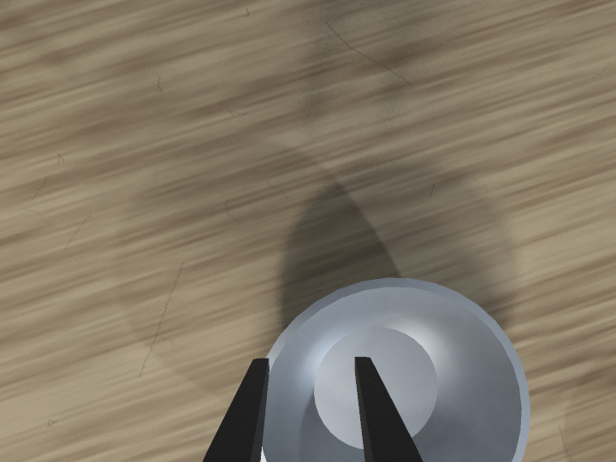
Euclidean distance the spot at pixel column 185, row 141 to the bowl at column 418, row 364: 12.1 cm
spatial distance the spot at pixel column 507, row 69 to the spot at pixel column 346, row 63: 6.2 cm
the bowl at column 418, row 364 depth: 18.4 cm
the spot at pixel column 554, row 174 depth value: 18.9 cm
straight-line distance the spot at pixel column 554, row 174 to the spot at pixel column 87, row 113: 17.8 cm
